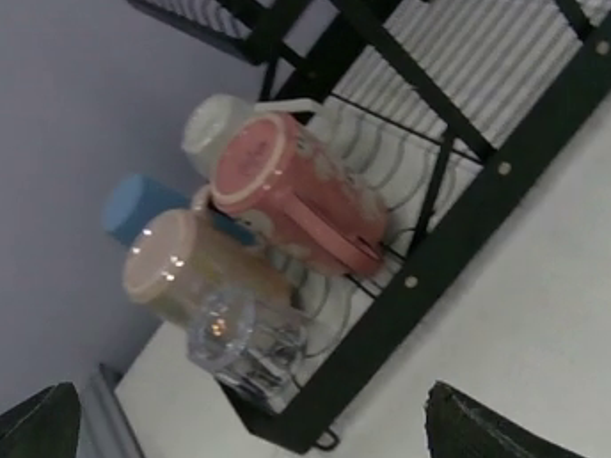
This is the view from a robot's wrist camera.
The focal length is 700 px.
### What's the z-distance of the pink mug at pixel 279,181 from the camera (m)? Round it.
0.48 m

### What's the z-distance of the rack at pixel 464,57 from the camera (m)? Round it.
0.59 m

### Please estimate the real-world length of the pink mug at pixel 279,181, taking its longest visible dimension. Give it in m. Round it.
0.14 m

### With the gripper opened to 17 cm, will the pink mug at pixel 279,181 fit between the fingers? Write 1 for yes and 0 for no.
1

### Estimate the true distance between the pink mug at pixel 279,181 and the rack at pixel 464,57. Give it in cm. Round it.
23 cm

